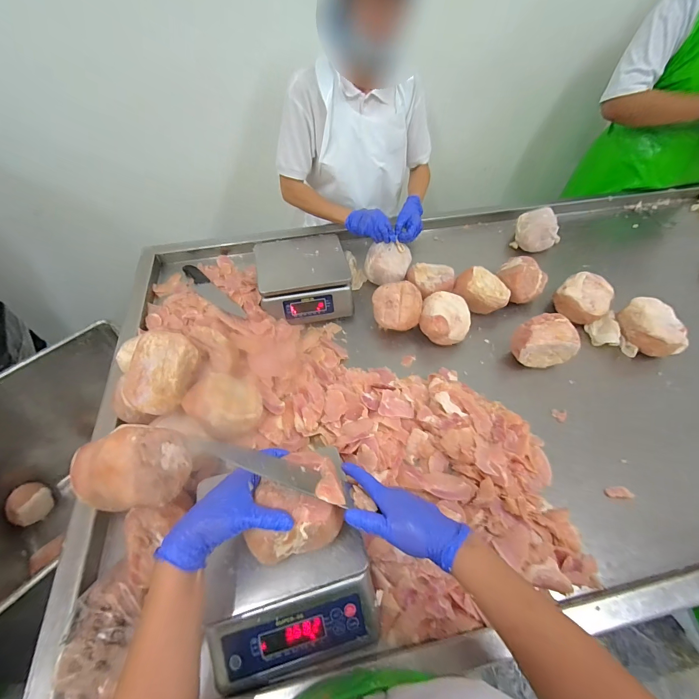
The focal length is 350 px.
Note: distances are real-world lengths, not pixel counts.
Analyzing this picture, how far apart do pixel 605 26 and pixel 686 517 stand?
1.589 m

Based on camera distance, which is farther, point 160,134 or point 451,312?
point 160,134

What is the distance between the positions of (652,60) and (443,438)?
1368mm

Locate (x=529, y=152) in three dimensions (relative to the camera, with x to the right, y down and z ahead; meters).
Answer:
(0.780, -0.854, 1.497)

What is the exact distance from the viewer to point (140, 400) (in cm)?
58.0

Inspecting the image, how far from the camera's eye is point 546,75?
1363 mm

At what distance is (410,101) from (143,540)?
44.30 inches

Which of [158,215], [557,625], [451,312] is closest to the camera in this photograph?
[557,625]

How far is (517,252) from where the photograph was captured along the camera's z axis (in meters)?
1.077

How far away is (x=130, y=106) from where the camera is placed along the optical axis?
143.6 cm

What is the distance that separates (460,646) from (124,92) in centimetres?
202.2

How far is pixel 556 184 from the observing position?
1.581m

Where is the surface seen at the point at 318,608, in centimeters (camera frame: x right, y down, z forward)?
(-4.2, 34.9, 46.6)

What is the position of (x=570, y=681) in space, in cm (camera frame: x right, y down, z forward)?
(19.7, 29.6, 30.8)

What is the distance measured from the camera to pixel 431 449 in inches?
26.07

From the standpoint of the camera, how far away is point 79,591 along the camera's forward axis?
500 millimetres

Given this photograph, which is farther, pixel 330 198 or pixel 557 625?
pixel 330 198

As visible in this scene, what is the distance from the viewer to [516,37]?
134.9 cm

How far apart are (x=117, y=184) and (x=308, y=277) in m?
1.262

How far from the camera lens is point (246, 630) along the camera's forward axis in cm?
45.4

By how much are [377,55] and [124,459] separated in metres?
0.981

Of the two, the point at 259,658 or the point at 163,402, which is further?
the point at 163,402

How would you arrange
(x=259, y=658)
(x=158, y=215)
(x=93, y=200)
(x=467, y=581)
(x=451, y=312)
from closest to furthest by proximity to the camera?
(x=467, y=581) < (x=259, y=658) < (x=451, y=312) < (x=93, y=200) < (x=158, y=215)
